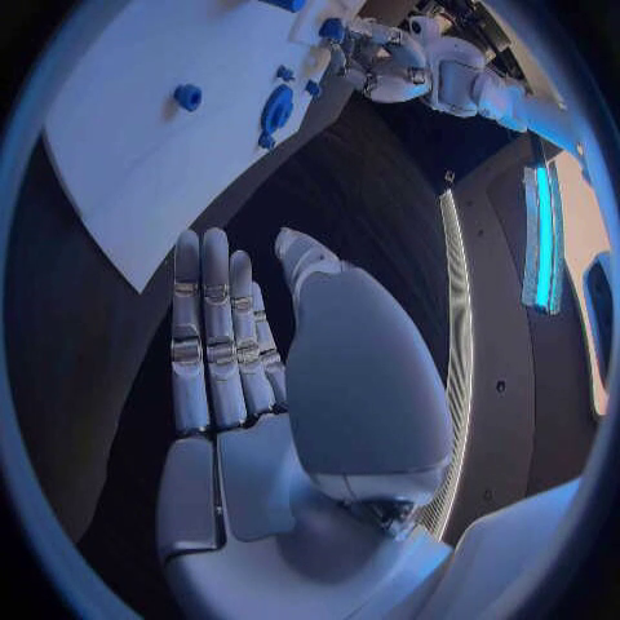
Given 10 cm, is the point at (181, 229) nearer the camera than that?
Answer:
no
